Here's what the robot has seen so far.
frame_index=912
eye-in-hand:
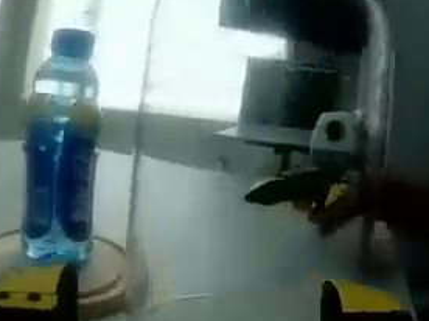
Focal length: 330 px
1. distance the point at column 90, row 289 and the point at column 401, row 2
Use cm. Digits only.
136.3
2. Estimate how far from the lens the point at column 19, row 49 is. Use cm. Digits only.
205.7
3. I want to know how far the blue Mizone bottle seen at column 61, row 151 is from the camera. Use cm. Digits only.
24.5
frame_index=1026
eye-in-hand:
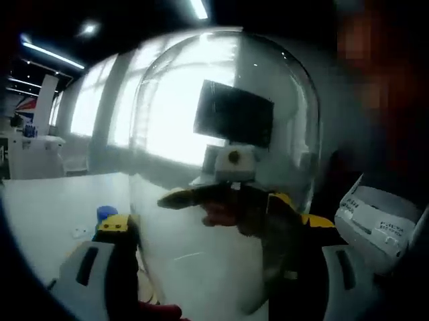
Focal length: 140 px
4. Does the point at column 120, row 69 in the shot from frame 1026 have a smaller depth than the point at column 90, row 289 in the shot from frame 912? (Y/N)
N
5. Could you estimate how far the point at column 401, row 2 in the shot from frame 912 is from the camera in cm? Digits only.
103.6
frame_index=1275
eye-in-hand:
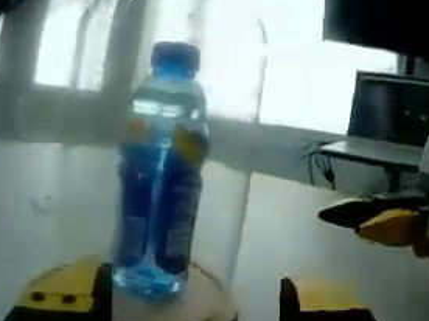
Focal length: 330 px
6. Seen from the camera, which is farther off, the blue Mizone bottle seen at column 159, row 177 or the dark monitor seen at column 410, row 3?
dark monitor
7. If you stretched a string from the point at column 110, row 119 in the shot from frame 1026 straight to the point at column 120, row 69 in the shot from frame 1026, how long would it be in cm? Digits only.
95.3
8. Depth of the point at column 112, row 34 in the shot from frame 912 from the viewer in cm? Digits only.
168.9
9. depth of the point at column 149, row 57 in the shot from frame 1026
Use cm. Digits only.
153.6
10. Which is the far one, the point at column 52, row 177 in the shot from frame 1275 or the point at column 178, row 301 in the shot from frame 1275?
point at column 52, row 177 in the shot from frame 1275
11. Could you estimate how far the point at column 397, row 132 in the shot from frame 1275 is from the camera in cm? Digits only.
95.2
